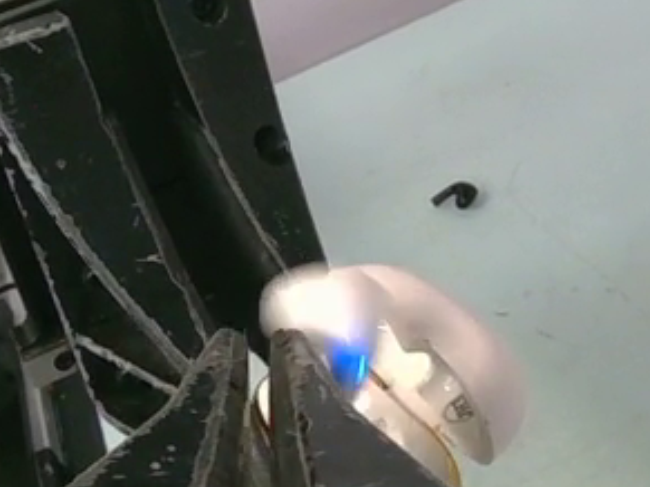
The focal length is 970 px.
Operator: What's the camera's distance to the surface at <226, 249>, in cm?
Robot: 21.7 cm
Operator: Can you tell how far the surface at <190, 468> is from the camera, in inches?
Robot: 3.6 in
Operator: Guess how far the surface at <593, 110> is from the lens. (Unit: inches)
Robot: 27.3 in
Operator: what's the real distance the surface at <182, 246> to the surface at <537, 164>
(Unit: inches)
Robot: 18.7 in
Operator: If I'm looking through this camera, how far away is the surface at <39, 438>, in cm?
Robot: 58.5 cm
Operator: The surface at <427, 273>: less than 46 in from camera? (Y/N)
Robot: Y
